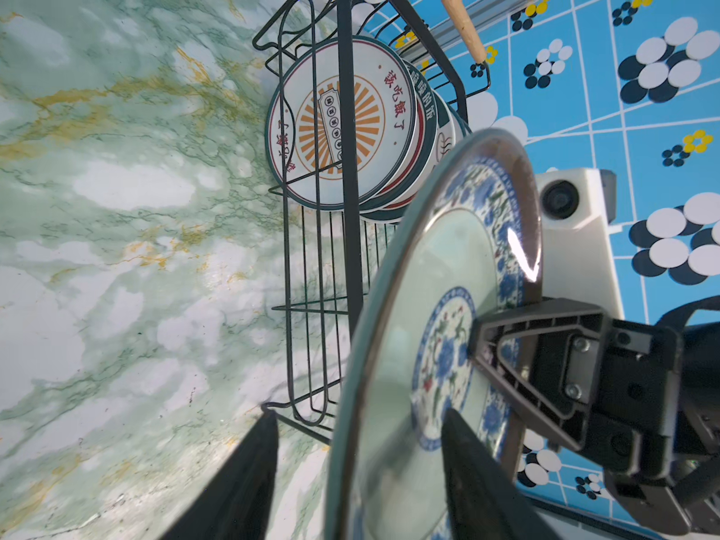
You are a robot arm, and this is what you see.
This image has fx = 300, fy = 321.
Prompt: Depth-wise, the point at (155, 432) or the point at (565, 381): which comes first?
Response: point at (565, 381)

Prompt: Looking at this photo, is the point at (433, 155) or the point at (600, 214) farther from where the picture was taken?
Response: point at (433, 155)

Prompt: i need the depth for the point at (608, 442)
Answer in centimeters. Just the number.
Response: 14.7

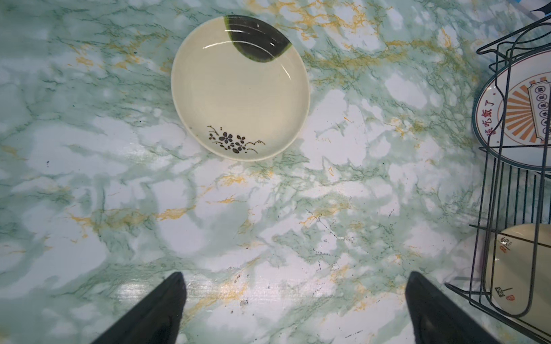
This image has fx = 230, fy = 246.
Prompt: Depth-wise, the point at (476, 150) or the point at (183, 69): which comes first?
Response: point at (183, 69)

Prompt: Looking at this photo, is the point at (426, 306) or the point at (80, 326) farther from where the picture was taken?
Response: point at (80, 326)

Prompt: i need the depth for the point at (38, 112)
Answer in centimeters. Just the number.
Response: 21.7

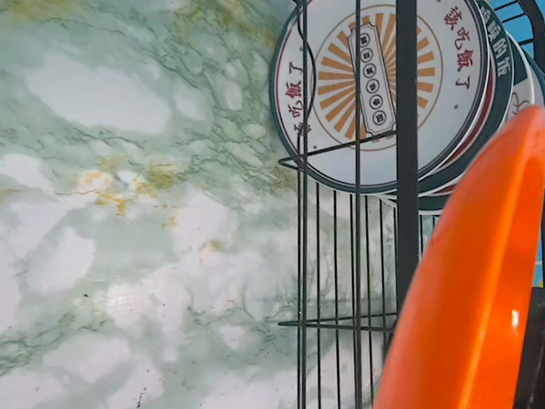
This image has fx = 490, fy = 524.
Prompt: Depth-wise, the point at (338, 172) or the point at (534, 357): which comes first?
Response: point at (534, 357)

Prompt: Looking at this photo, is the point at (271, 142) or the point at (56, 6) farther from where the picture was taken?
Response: point at (271, 142)

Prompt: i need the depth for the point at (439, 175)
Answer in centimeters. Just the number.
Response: 39.3

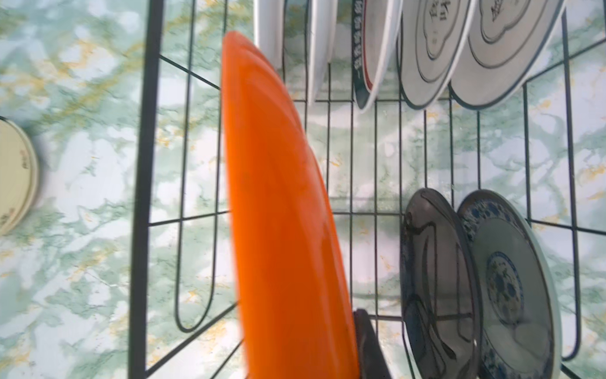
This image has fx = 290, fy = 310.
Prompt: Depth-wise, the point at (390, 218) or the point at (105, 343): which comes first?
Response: point at (390, 218)

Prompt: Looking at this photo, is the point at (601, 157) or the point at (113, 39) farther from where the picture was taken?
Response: point at (113, 39)

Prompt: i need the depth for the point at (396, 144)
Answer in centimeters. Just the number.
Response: 32.1

